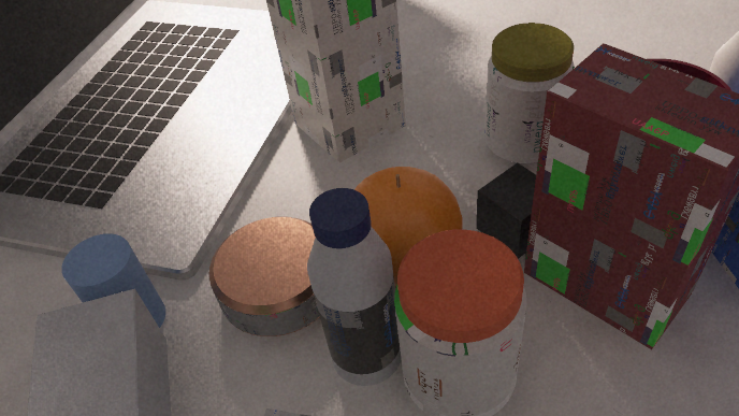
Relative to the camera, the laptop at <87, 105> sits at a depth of 0.626 m.
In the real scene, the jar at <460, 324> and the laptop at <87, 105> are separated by 0.466 m, point to point.
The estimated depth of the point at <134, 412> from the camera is 0.349 m.
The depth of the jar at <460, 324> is 0.312 m.
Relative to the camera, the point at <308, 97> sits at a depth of 0.537 m.
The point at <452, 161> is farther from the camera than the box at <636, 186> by 0.209 m.
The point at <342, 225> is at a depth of 0.317 m.
